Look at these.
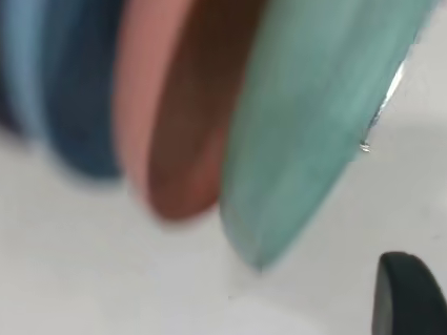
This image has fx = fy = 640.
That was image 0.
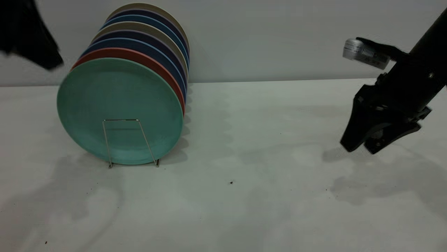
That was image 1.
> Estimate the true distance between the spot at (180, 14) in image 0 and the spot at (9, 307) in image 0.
~297 millimeters
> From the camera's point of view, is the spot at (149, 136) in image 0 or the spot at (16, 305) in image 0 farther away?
the spot at (16, 305) in image 0
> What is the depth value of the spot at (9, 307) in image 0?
~404 millimeters
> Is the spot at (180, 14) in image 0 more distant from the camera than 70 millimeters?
yes
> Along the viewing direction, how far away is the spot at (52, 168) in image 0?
~392 millimeters
